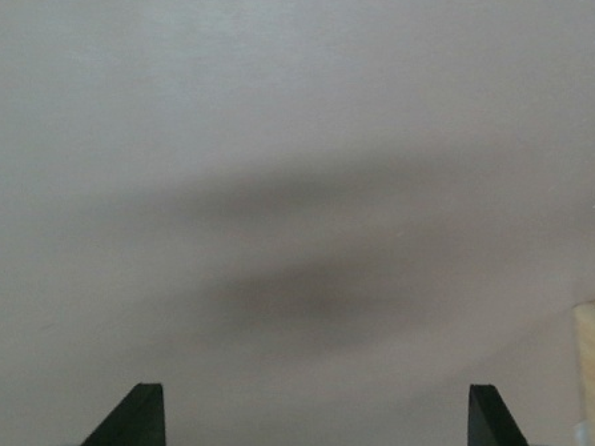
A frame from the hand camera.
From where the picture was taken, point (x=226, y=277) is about 34.9cm away.
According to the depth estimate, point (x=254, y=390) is 37.1cm from the camera.
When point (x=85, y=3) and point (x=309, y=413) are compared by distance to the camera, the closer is point (x=85, y=3).
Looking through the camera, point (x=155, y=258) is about 34.3cm away.
